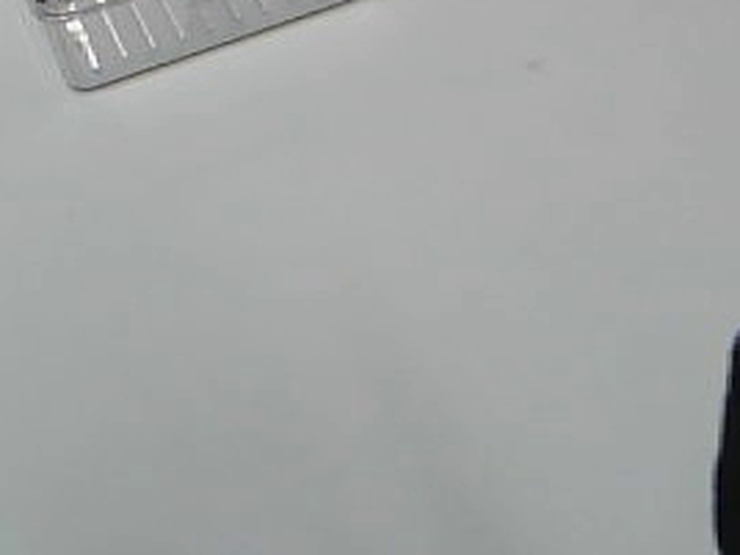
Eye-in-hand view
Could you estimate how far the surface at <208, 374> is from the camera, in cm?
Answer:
About 40.8 centimetres
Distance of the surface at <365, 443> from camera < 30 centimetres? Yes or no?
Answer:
No
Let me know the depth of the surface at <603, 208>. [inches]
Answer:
About 17.5 inches
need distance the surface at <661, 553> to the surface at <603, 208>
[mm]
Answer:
About 112 millimetres
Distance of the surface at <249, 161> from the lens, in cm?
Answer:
About 45.2 centimetres
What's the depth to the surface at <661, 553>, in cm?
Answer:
About 38.4 centimetres
